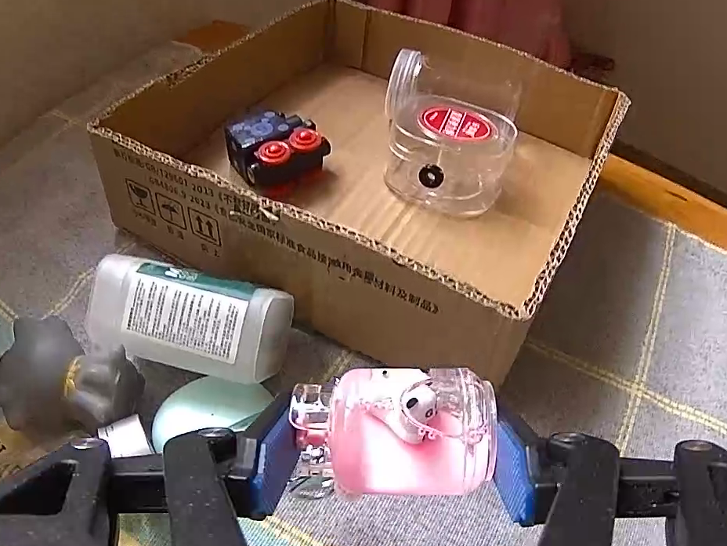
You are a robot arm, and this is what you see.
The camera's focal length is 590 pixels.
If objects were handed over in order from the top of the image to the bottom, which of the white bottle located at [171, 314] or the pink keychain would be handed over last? the pink keychain
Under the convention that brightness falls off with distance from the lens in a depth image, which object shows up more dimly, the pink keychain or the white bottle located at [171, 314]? the white bottle
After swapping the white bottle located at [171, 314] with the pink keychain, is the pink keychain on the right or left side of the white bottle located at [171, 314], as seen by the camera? left
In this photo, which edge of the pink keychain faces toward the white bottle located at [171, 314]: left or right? left
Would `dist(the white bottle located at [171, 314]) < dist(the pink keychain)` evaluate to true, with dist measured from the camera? no
